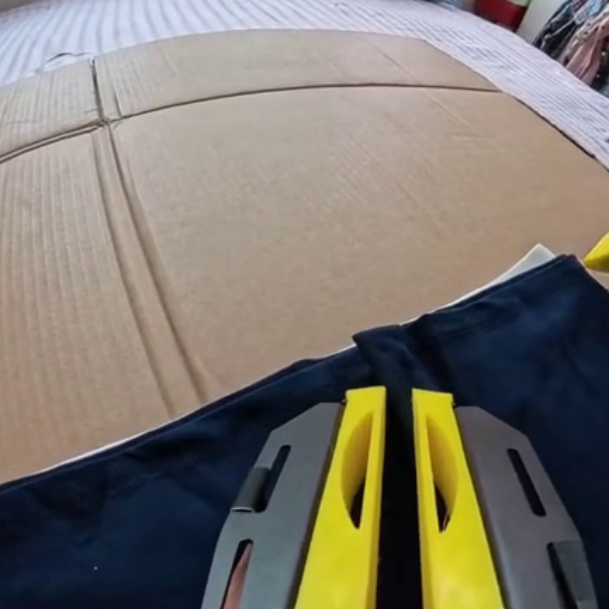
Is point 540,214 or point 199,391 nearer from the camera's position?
point 199,391

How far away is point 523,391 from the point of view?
1.182ft

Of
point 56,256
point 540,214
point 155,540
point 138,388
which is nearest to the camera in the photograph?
point 155,540

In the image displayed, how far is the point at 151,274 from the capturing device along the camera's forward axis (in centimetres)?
46.0

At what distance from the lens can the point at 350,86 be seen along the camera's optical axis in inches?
35.18

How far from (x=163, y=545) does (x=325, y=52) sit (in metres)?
1.189

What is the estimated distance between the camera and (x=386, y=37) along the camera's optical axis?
125.8 cm

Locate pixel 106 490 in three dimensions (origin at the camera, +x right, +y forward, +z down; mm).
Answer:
(-164, 276, 135)

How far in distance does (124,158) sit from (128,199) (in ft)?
0.397

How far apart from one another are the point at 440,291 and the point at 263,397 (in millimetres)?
273

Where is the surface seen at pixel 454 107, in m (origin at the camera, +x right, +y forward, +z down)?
(0.353, 0.920, -0.518)

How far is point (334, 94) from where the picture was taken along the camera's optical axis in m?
0.844

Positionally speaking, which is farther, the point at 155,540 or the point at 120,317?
the point at 120,317

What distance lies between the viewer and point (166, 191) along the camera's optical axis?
564 mm

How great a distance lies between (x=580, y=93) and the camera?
154.2 cm

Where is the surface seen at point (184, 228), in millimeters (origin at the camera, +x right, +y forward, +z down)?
(-155, 514, -101)

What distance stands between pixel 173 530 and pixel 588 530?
1.246 feet

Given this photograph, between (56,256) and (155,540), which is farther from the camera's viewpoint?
(56,256)

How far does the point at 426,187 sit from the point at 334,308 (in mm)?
326

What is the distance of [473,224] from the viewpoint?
0.593 meters

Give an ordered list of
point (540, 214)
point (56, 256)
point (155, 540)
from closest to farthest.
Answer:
point (155, 540) → point (56, 256) → point (540, 214)

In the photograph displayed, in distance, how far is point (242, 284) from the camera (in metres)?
0.460

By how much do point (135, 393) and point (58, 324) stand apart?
0.452ft
